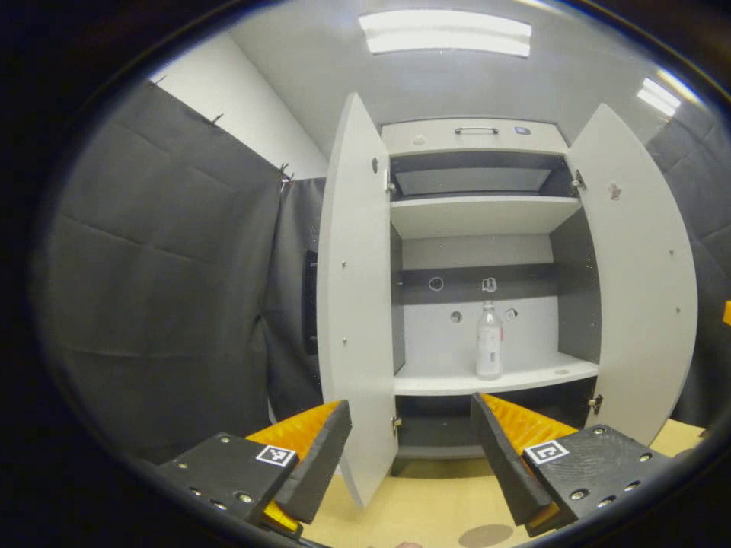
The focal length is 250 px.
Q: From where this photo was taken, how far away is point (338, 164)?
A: 30.6 cm
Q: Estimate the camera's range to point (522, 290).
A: 62.5 cm
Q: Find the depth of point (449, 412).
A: 59.8 cm
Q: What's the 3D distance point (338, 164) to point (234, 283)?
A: 87.4 cm
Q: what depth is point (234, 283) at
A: 96.3 cm
